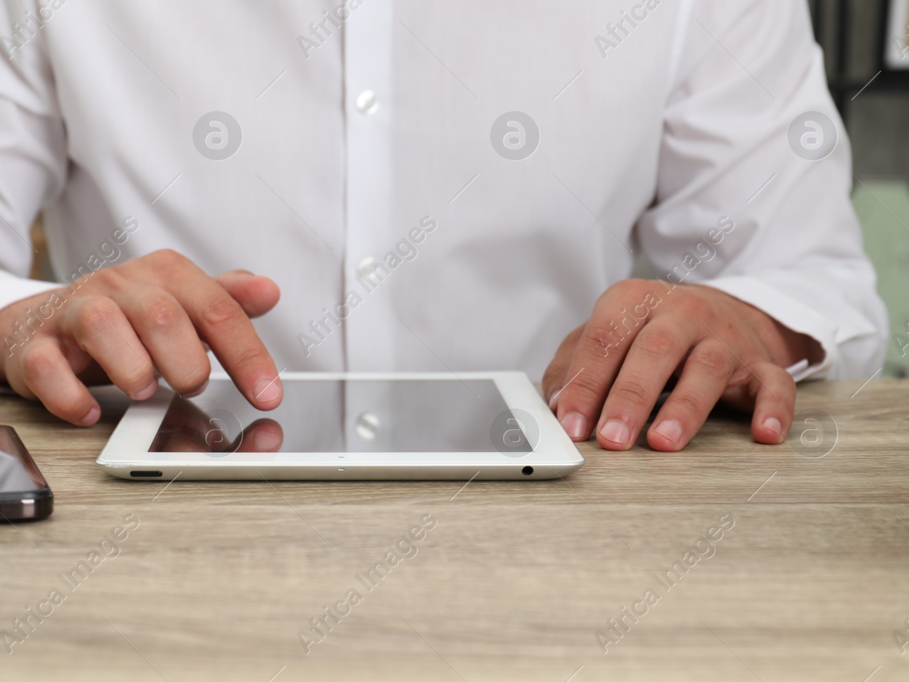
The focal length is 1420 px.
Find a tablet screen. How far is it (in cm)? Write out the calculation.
Position in the image: (355, 418)
Edges: (162, 422), (512, 418)
Span in the image = √((512 - 162)² + (422 - 418)²) = 350 px
Physical span ≈ 15.0 cm
Distance from the camera = focal length · physical span / span in the image = 1420 · 15.0 / 350 = 60.9 cm
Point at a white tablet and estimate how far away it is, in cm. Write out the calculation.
Position in the image: (348, 432)
Edges: (112, 436), (559, 425)
Span in the image = √((559 - 112)² + (436 - 425)²) = 447 px
Physical span ≈ 18.3 cm
Distance from the camera = focal length · physical span / span in the image = 1420 · 18.3 / 447 = 58.1 cm
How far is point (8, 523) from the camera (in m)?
0.493
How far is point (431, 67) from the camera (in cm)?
88.3
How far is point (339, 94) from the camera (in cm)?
88.0
